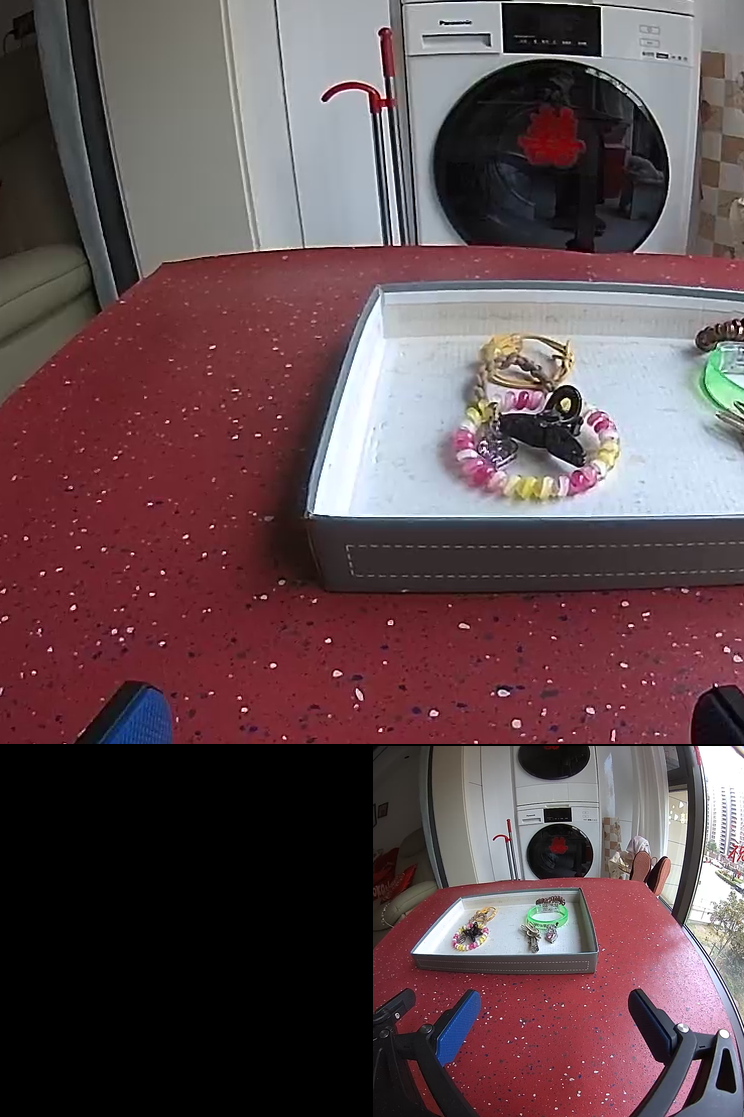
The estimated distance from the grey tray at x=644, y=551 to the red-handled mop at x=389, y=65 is 102.4cm.
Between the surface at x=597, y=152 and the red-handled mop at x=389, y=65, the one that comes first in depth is the red-handled mop at x=389, y=65.
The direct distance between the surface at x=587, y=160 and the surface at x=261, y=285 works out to 94.3cm.
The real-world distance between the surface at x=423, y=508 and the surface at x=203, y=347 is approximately 23.3cm.
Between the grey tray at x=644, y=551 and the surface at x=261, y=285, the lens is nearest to the grey tray at x=644, y=551.
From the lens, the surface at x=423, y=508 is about 24.4cm away.
